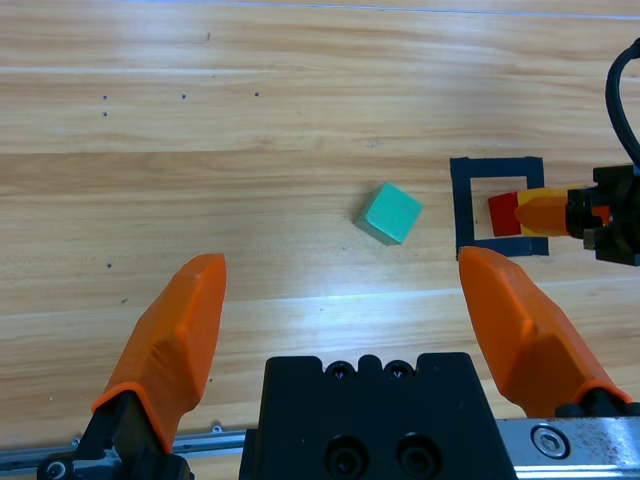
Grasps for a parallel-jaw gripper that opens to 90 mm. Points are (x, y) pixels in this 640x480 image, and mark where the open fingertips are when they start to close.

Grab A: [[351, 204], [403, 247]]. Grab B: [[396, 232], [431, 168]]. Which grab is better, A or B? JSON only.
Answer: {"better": "A", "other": "finger_hits_object"}

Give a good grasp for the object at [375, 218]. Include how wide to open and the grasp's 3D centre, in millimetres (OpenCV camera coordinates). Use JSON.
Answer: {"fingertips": [[356, 198], [411, 234]], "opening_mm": 63, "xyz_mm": [61, -25, 371]}

